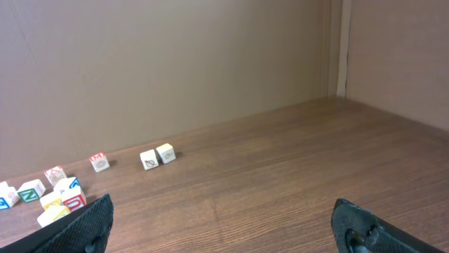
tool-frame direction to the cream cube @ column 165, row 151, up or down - down
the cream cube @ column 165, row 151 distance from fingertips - 423 millimeters
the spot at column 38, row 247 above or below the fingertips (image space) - below
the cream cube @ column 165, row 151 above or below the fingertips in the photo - above
